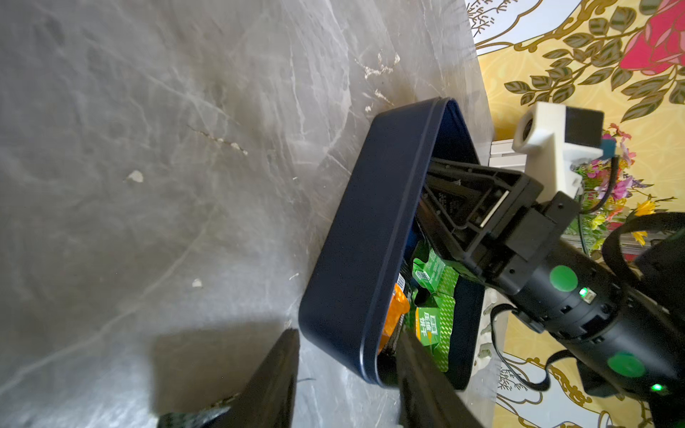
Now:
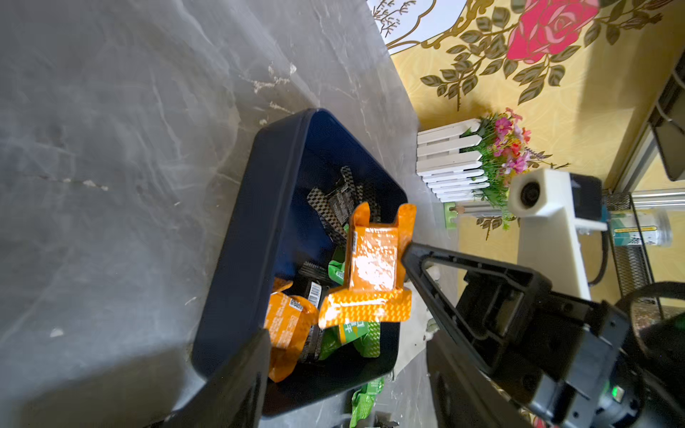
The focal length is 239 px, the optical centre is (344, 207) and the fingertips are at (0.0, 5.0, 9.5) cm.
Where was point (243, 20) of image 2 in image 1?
[364, 4]
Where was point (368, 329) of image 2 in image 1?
[439, 339]
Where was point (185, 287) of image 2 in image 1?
[291, 262]
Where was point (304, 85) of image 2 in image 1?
[404, 77]
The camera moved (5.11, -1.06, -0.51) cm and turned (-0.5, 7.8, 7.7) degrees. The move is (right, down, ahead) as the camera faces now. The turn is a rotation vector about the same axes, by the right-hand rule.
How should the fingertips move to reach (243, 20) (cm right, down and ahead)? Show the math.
Same point in image 1: (364, 4)
Lens distortion: small
With the camera's turn undone = (364, 4) rotated by (0.5, -7.8, -7.7) degrees = (304, 1)
Parallax in x = 304 − 243 = 61 px
Pixels from centre = 304 − 344 = -40 px
Depth = (focal length × move right − pixels from centre × move ahead) ÷ parallax = (239 × 5.11 − (-40) × (-0.51)) ÷ 61 = (1221.29 − 20.4) ÷ 61 = 1200.89 ÷ 61 = 19.7 cm
Right of the camera ≈ -8.3 cm
Down from the camera ≈ -14.5 cm
From the fingertips = (right, down, depth) − fingertips = (-8.3, -14.5, 19.7) − (0.0, 5.0, 9.5) = (-8.3, -19.5, 10.2) cm
Between the fingers? no
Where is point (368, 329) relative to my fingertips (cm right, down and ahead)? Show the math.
Same point in image 1: (439, 339)
Lens distortion: small
With the camera's turn undone = (439, 339) rotated by (0.5, -7.8, -7.7) degrees = (418, 319)
Parallax in x = 418 − 368 = 50 px
Pixels from centre = 418 − 344 = 74 px
Depth = (focal length × move right − pixels from centre × move ahead) ÷ parallax = (239 × 5.11 − 74 × (-0.51)) ÷ 50 = (1221.29 − (-37.74)) ÷ 50 = 1259.03 ÷ 50 = 25.2 cm
Right of the camera ≈ 2.5 cm
Down from the camera ≈ 12.0 cm
From the fingertips = (right, down, depth) − fingertips = (2.5, 12.0, 25.2) − (0.0, 5.0, 9.5) = (2.5, 7.0, 15.7) cm
Between the fingers? no
